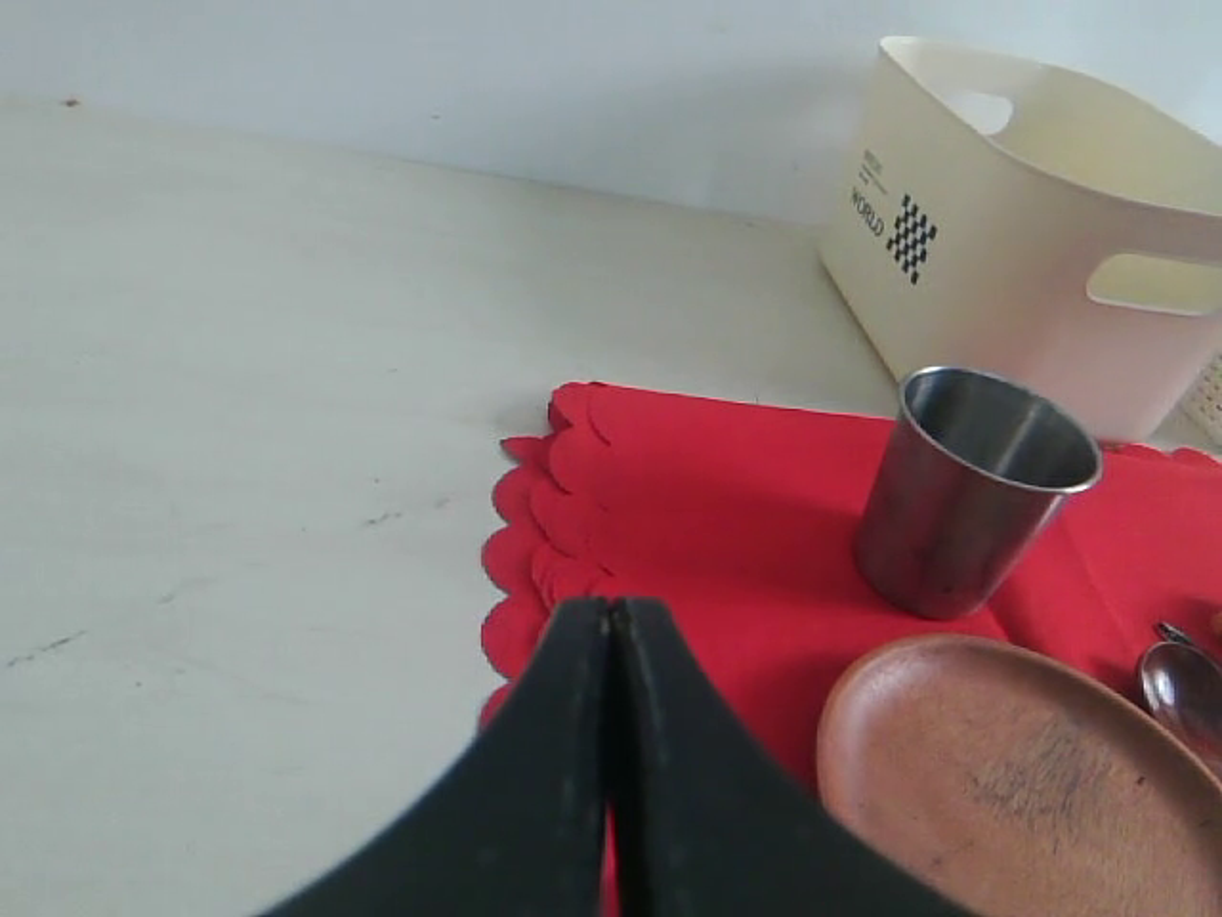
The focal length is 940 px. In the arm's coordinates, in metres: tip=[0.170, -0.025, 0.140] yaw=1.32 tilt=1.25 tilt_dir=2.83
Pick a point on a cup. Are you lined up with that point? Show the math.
Cup: at (974, 488)
Going straight down, the gripper lands: below the picture
Gap right in the picture ≈ 0.148 m
Gap up in the picture ≈ 0.167 m
Picture right, in the arm's axes = (cos(yaw), sin(yaw)) = (cos(1.32), sin(1.32)) = (0.248, 0.969)
Picture up, in the arm's axes = (-sin(yaw), cos(yaw)) = (-0.969, 0.248)
Move = gap right × picture right + gap up × picture up = 0.148 × (0.248, 0.969) + 0.167 × (-0.969, 0.248) = (-0.125, 0.185) m
Target = tip + move = (0.170, -0.025) + (-0.125, 0.185) = (0.045, 0.160) m
Length of the move = √((-0.125)² + 0.185²) = 0.223 m
Lined up (within 0.02 m)? 0.223 ≥ 0.02, so no
